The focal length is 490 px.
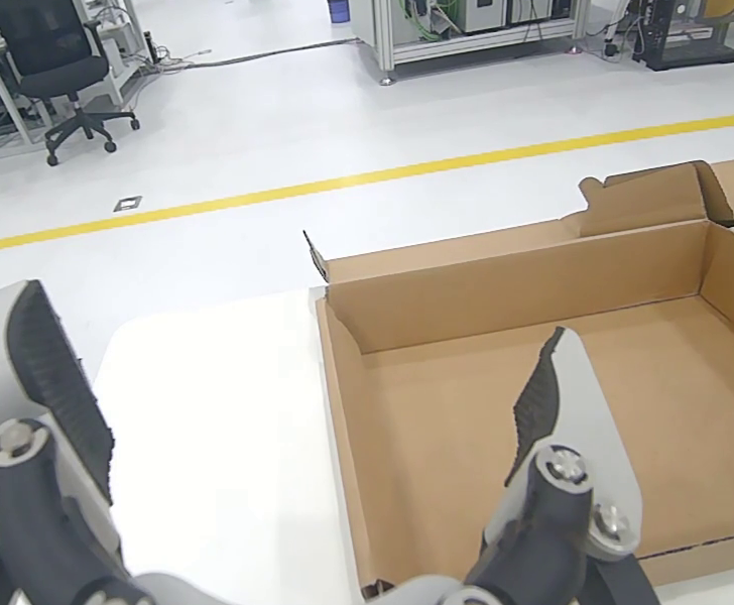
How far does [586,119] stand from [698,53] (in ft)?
3.27

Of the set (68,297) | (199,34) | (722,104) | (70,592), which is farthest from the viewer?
(199,34)

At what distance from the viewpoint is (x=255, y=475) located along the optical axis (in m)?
0.34

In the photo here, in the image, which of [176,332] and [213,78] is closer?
[176,332]

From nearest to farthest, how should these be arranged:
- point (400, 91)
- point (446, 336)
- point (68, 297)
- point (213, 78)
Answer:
point (446, 336)
point (68, 297)
point (400, 91)
point (213, 78)

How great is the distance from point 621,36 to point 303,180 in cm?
226.6

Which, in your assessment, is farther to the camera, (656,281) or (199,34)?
(199,34)

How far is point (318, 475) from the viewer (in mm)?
337

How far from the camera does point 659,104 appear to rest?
243.9 cm

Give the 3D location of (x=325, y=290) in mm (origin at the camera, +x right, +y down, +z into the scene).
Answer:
(-37, -10, 424)

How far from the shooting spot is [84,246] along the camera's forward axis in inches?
76.95

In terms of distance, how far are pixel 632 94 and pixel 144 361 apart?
9.257 ft

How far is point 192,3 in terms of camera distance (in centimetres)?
524.3

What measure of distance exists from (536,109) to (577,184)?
28.91 inches

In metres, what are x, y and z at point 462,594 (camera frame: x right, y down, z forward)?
(0.012, 0.038, 0.064)

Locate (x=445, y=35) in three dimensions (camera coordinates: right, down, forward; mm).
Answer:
(476, -1628, 3004)

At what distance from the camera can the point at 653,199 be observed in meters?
0.47

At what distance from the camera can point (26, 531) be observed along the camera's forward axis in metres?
0.06

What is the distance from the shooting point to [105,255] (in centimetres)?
188.2

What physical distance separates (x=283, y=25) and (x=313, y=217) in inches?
124.06

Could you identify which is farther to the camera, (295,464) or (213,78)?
(213,78)

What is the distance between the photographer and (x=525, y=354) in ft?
1.31

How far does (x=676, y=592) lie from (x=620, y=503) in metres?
0.24
